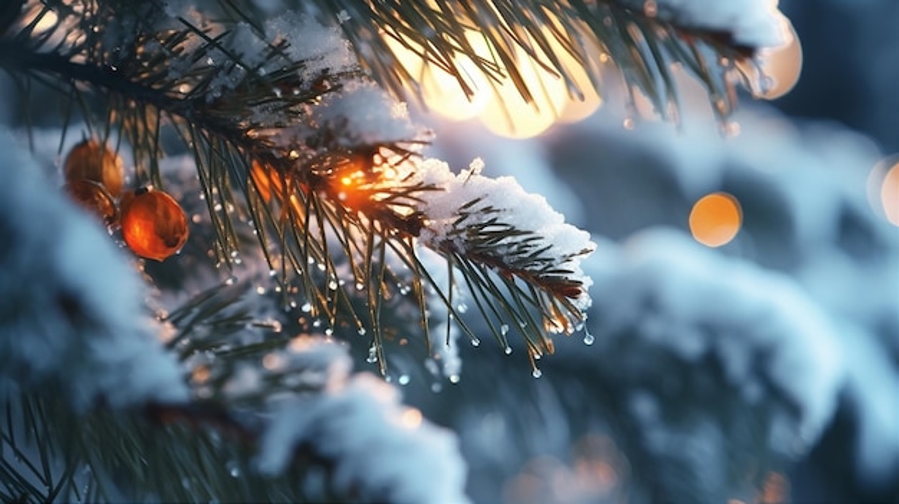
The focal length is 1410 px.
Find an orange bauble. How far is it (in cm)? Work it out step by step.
Position in the image: (152, 224)
Edges: (131, 193), (173, 254)
Size in pixels = √((173 − 131)² + (254 − 193)²) = 74 px
Actual size ≈ 2.5 cm
Depth = focal length × actual size / size in pixels = 1410 × 2.5 / 74 = 47.6 cm
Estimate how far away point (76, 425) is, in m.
0.471
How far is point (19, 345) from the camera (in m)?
0.435
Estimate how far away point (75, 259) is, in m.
0.434
